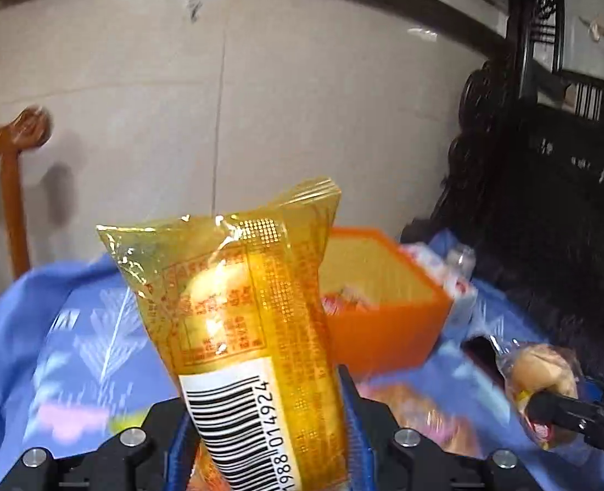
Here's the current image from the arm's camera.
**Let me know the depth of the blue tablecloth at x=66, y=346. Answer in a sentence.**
Relative to the camera, the blue tablecloth at x=66, y=346 sits at a depth of 14.0 in.

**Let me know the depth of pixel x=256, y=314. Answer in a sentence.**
Relative to the camera, pixel x=256, y=314 sits at a depth of 3.1 in.

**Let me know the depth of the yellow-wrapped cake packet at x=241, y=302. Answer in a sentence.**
Relative to the camera, the yellow-wrapped cake packet at x=241, y=302 sits at a depth of 3.1 in.

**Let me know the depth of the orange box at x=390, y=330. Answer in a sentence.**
Relative to the camera, the orange box at x=390, y=330 sits at a depth of 14.5 in.

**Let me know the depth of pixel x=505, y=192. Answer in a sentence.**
Relative to the camera, pixel x=505, y=192 sits at a depth of 24.8 in.

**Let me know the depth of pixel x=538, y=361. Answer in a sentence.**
Relative to the camera, pixel x=538, y=361 sits at a depth of 6.4 in.

